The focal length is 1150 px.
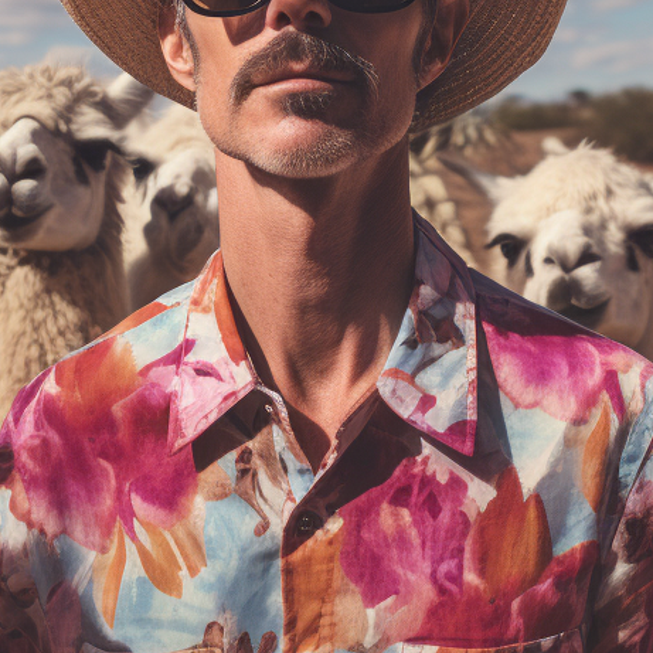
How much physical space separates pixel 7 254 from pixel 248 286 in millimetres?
1822

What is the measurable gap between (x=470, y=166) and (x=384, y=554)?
3.37 metres

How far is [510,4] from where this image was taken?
2.00 metres

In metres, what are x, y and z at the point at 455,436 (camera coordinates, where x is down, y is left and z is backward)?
(0.14, -0.16, -1.45)

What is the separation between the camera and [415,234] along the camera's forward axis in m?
1.66

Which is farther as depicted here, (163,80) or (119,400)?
(163,80)

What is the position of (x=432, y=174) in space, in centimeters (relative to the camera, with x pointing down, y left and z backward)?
(-72, -50, -541)

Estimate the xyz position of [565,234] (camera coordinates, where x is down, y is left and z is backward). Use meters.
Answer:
(-0.30, -0.77, -3.72)

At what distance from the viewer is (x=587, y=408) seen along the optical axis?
1.49 metres

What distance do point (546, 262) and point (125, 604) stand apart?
249 cm

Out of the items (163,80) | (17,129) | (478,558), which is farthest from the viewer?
(17,129)

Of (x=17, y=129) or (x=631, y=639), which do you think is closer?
(x=631, y=639)

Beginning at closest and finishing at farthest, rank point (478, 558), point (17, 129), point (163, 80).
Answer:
point (478, 558), point (163, 80), point (17, 129)

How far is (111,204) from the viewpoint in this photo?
138 inches

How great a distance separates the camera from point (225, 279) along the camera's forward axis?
5.36 feet

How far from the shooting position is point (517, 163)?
627 cm

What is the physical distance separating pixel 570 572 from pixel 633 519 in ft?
0.36

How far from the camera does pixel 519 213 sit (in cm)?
396

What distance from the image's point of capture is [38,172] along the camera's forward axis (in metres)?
3.20

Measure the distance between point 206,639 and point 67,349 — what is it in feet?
6.04

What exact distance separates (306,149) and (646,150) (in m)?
27.8

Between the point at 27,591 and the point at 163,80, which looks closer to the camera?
the point at 27,591

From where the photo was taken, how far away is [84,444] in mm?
1535
